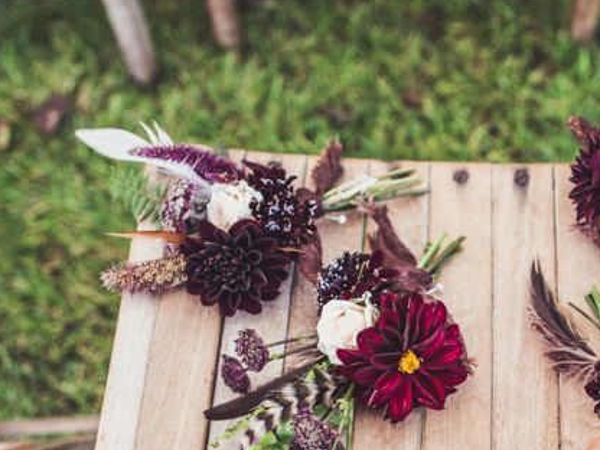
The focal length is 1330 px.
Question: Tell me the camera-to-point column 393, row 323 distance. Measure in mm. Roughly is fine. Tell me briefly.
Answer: It's roughly 598 millimeters from the lens.

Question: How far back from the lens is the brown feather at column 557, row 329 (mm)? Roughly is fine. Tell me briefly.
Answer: Roughly 648 millimeters from the viewpoint.

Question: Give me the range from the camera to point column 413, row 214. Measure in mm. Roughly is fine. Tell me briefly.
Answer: Around 690 millimeters.

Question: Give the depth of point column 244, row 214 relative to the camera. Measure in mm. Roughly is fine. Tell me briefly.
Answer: 638 millimeters from the camera.

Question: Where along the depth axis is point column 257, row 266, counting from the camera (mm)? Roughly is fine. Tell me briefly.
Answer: Point column 257, row 266 sits about 632 millimeters away.

